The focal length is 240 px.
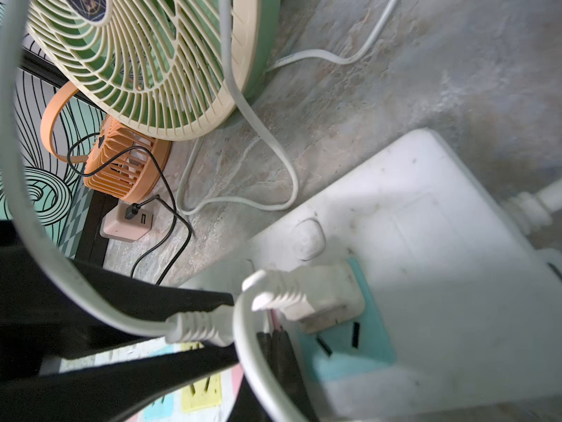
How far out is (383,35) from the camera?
0.16 metres

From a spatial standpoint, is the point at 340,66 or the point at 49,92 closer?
the point at 340,66

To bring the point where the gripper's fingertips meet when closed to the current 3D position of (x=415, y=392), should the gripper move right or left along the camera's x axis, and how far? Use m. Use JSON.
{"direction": "right", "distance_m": 0.047}

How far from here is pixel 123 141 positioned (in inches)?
11.30

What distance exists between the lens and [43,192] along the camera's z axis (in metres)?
0.50

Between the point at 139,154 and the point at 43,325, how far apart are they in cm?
27.0

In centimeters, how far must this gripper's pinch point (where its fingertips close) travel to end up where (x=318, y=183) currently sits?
9.4

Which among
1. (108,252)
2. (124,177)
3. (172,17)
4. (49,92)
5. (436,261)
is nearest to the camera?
(436,261)

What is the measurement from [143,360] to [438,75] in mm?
188

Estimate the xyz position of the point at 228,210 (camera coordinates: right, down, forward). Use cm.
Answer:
(-4.8, 0.0, 21.0)

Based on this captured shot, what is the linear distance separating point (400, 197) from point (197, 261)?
7.12 inches

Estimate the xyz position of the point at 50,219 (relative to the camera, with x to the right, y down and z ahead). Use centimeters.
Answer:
(-52.5, 1.8, 50.6)

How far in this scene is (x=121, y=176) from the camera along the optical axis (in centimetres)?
29.8

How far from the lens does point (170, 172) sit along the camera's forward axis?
1.038 ft

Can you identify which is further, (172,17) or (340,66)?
(340,66)

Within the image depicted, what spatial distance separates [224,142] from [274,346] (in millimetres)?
204

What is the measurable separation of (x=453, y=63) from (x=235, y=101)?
0.12 meters

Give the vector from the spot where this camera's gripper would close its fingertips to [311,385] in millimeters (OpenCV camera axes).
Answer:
(17, 15, 0)

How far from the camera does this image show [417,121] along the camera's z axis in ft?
0.42

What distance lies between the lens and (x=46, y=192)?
50.6 centimetres

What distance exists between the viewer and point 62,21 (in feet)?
0.56

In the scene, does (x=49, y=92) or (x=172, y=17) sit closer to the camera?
(x=172, y=17)

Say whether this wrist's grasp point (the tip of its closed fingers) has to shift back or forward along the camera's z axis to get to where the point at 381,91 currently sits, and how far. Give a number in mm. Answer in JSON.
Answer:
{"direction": "forward", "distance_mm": 50}

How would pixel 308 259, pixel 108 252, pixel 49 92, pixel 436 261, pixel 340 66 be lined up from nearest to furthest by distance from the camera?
1. pixel 436 261
2. pixel 308 259
3. pixel 340 66
4. pixel 108 252
5. pixel 49 92

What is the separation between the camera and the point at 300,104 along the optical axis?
7.45 inches

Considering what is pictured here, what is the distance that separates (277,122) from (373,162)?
11.9 centimetres

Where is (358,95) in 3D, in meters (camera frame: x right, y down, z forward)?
(0.050, -0.070, 0.156)
